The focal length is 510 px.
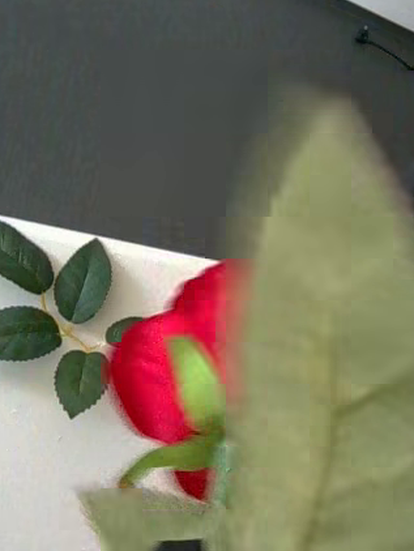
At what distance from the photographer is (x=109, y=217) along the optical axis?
1.199 meters

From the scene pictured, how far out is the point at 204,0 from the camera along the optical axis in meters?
1.606

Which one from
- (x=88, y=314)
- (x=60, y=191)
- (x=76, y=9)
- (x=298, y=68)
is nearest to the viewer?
(x=88, y=314)

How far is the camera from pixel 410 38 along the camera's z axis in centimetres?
193.3

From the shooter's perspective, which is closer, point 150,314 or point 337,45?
point 150,314

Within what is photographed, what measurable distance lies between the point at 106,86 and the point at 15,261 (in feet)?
3.774

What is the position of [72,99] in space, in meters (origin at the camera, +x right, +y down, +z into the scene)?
(-0.326, -0.427, 1.291)

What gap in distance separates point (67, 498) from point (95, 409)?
0.163 ft

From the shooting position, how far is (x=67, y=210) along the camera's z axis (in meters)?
1.171

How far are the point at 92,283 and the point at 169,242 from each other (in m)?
0.910

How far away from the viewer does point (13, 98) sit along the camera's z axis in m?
1.238

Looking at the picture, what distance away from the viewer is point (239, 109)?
1475 millimetres

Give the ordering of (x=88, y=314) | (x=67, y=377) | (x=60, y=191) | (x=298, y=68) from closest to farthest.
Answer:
(x=67, y=377) < (x=88, y=314) < (x=60, y=191) < (x=298, y=68)

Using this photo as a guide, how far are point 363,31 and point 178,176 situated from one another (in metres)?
1.029

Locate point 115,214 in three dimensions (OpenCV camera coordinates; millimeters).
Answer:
(-209, -139, 1207)

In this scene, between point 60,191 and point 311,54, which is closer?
point 60,191

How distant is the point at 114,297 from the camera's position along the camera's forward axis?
329mm

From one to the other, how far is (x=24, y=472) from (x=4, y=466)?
1.0cm

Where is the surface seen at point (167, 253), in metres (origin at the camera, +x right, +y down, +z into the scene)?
(-0.027, -0.014, 0.357)

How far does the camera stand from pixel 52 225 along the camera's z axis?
45.15 inches

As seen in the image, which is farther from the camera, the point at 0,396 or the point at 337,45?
the point at 337,45

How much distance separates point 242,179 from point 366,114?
584mm

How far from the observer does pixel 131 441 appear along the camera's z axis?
0.298m
